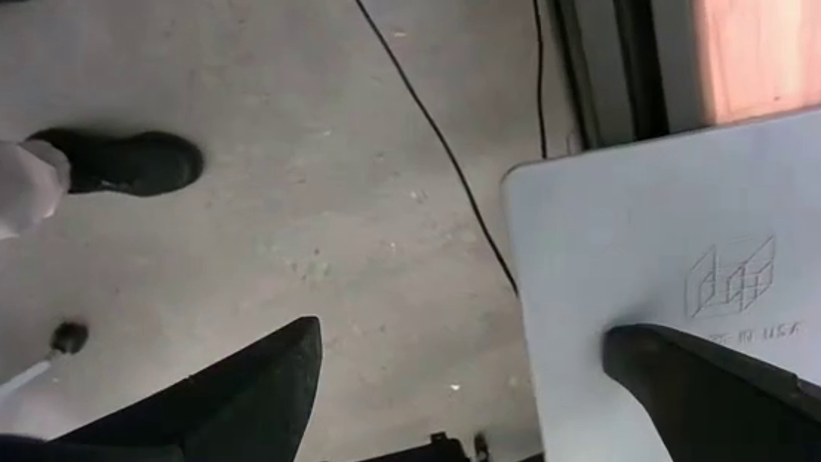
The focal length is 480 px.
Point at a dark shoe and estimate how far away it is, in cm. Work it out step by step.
Location: (144, 165)
Opposite edges: (115, 191), (116, 137)
Span in the image = sqrt((116 - 115)^2 + (191 - 137)^2) = 54 px
Actual span: about 9.5 cm
Depth = focal length * actual span / span in the image = 480 * 9.5 / 54 = 84.4 cm
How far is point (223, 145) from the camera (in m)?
0.90
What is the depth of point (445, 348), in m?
1.09
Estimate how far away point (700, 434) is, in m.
0.08
